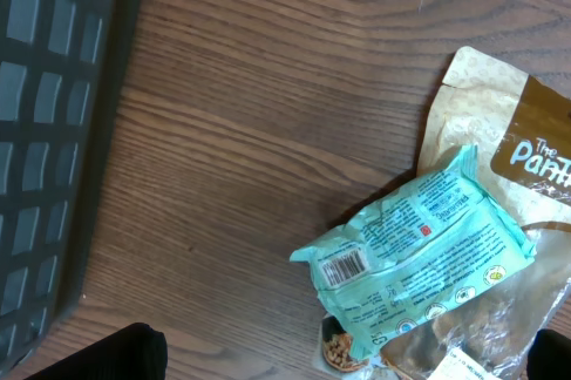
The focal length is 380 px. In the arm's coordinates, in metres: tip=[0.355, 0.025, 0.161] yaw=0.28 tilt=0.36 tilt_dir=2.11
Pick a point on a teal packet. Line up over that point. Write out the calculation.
Teal packet: pixel (430, 245)
Spot straight below the gripper: (362, 244)
Gap right in the image ~ 0.039 m
Gap up in the image ~ 0.002 m
Image right, in the arm's axes = (cos(yaw), sin(yaw)) = (cos(0.28), sin(0.28)) = (0.961, 0.276)
Image up, in the arm's axes = (-sin(yaw), cos(yaw)) = (-0.276, 0.961)
Move = gap right * image right + gap up * image up = 0.039 * (0.961, 0.276) + 0.002 * (-0.276, 0.961) = (0.037, 0.013) m
Target = tip + move = (0.355, 0.025) + (0.037, 0.013) = (0.392, 0.038) m
Length of the move = sqrt(0.037**2 + 0.013**2) = 0.039 m
Lined up before moving (within 0.02 m)? 0.039 >= 0.02, so no
